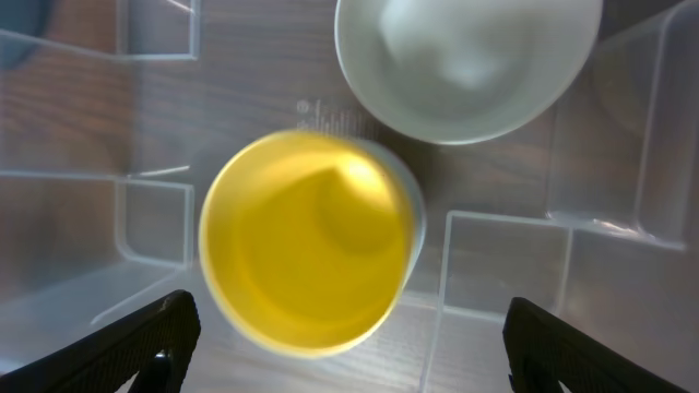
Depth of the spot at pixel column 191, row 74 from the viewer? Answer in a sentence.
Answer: It's about 11.1 inches away.
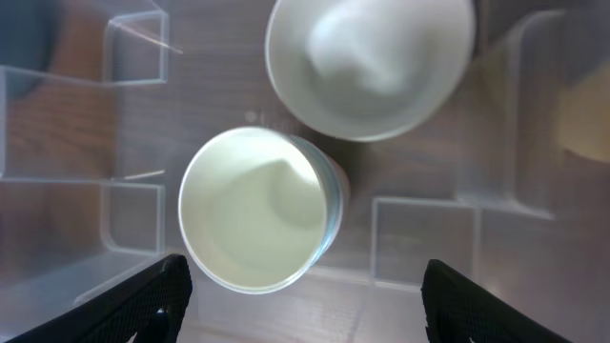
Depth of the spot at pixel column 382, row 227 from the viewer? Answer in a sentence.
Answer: It's about 9.7 inches away.
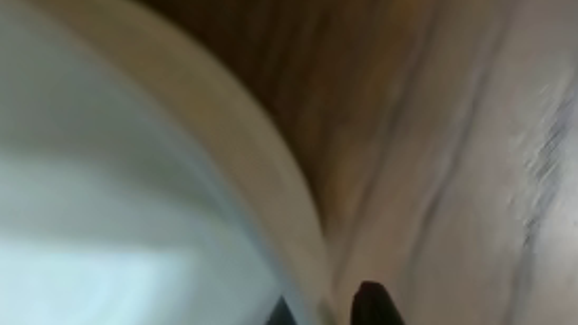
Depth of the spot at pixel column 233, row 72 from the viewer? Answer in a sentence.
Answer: It's about 4.0 inches away.
